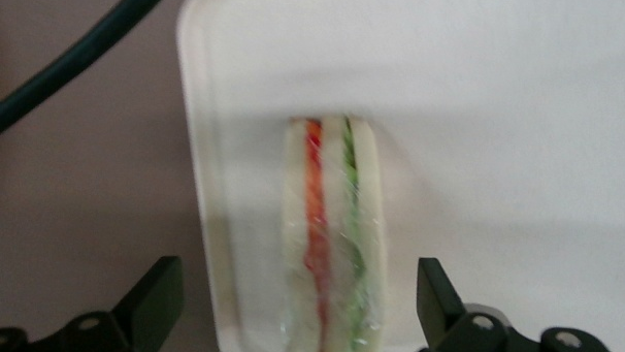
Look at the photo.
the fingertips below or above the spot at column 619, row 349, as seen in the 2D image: above
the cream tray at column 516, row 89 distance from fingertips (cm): 14
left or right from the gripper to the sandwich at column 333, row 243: right
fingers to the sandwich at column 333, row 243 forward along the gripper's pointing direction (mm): 20
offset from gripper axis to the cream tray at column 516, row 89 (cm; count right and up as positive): [11, 7]
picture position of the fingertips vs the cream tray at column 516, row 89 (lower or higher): lower
